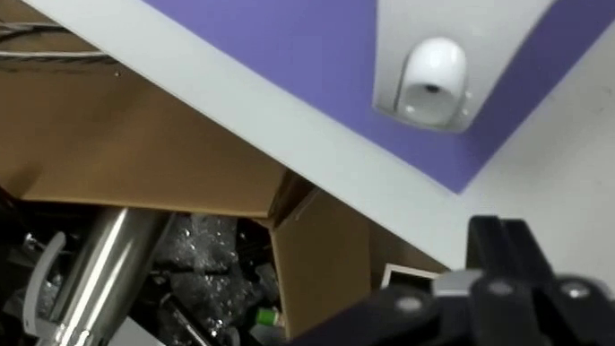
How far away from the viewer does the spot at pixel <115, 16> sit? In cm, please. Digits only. 38.2
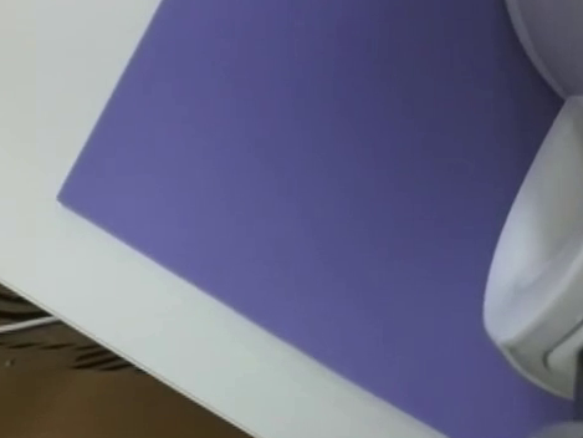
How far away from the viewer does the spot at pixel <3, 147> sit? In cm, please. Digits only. 35.8
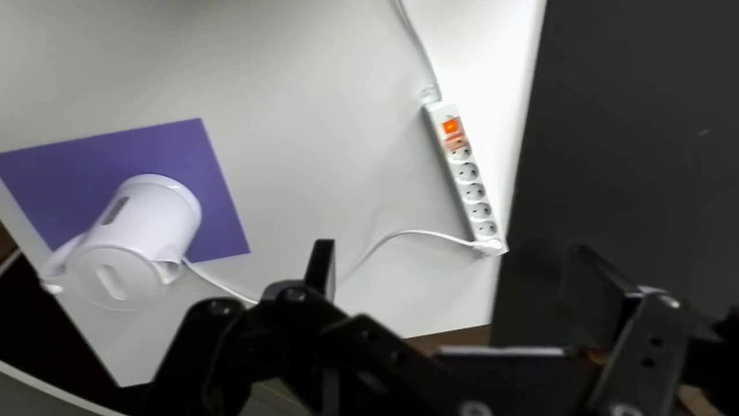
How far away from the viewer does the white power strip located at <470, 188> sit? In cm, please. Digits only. 73.5
